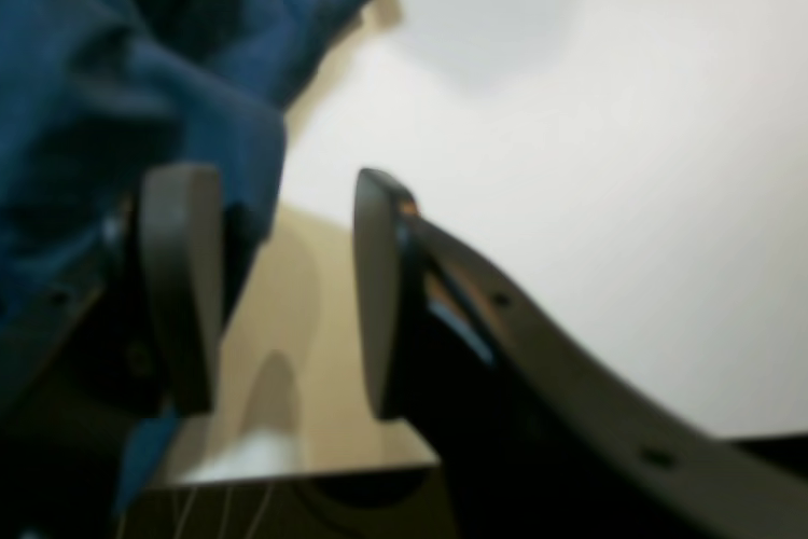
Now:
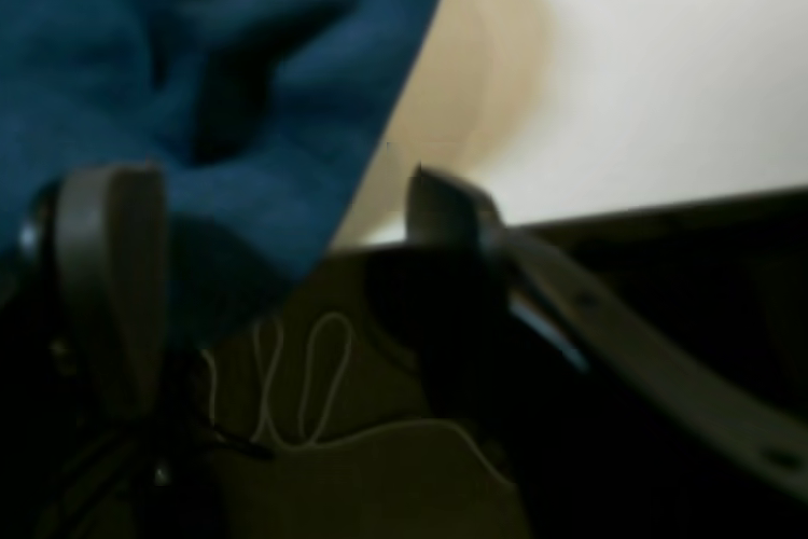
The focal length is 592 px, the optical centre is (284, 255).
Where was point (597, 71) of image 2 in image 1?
hidden
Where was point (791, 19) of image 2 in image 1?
[588, 285]
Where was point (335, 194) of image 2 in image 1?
[147, 437]
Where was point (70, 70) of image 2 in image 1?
out of view
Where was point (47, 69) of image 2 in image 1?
out of view
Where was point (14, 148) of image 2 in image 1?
out of view
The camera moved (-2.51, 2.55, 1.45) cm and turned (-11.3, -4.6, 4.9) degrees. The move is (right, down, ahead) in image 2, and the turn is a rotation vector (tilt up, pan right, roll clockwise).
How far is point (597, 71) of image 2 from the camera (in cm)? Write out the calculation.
Match in image 1: hidden, so can't triangulate
Depth by eye ≈ 13.6 cm
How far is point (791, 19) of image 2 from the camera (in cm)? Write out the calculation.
Match in image 1: (588, 285)
Lens distortion: small
With the camera's turn undone = (588, 285) rotated by (11.3, 4.6, -4.9) degrees = (652, 136)
Disparity in x = 652 - 791 = -139 px
Pixels from centre = 652 - 284 = 368 px
Depth = (focal length × move right - pixels from centre × move ahead) / disparity = (592 × (-2.51) - 368 × 1.45) / (-139) = (-1485.92 - 533.6) / (-139) = -2019.52 / (-139) = 14.5 cm
